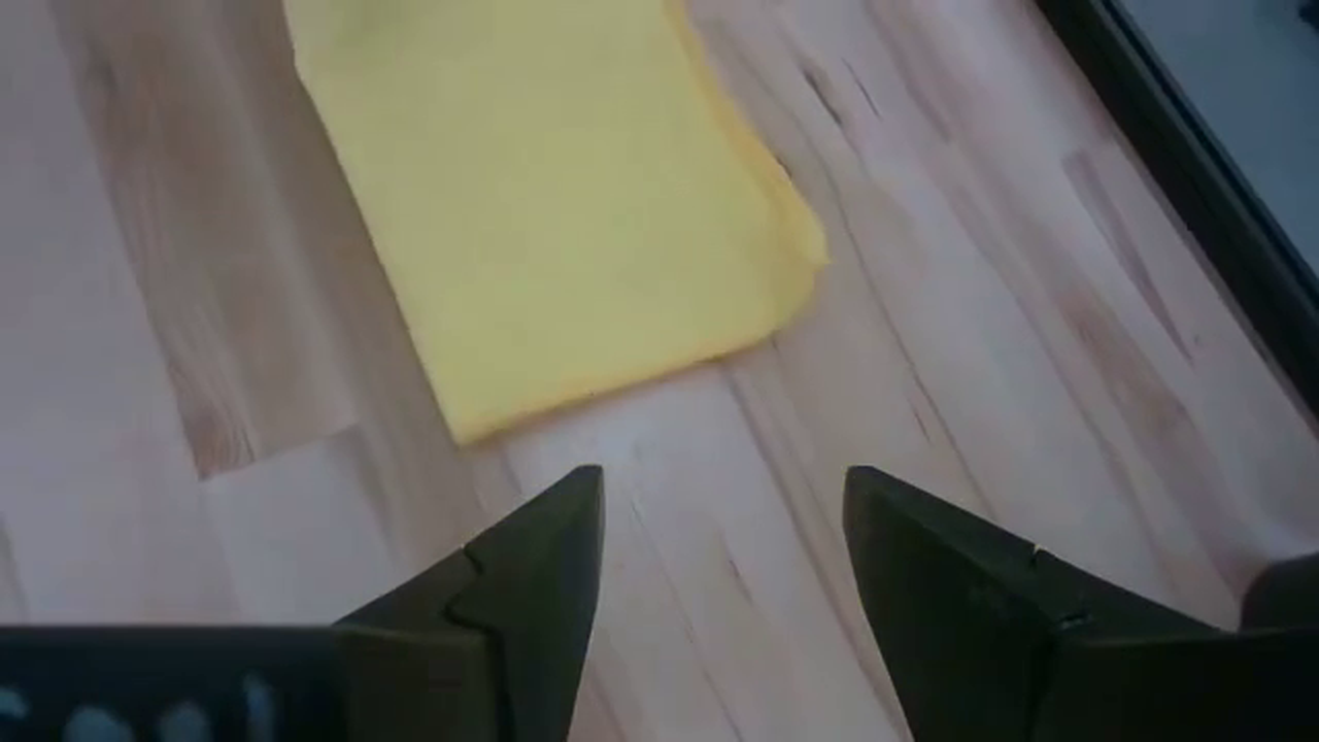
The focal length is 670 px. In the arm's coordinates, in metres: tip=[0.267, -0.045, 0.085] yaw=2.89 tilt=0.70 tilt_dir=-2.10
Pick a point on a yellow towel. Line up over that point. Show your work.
Yellow towel: pixel (592, 225)
Going straight down, the gripper lands at: (618, 536)
Error right in the picture ~ -0.011 m
Error up in the picture ~ 0.108 m
Picture right, in the arm's axes = (cos(yaw), sin(yaw)) = (cos(2.89), sin(2.89)) = (-0.969, 0.249)
Picture up, in the arm's axes = (-sin(yaw), cos(yaw)) = (-0.249, -0.969)
Move = error right * picture right + error up * picture up = -0.011 * (-0.969, 0.249) + 0.108 * (-0.249, -0.969) = (-0.016, -0.107) m
New position = tip + move = (0.267, -0.045) + (-0.016, -0.107) = (0.251, -0.152) m
Length of the move = sqrt((-0.016)**2 + (-0.107)**2) = 0.108 m
Lined up before moving (within 0.02 m)? 0.108 >= 0.02, so no
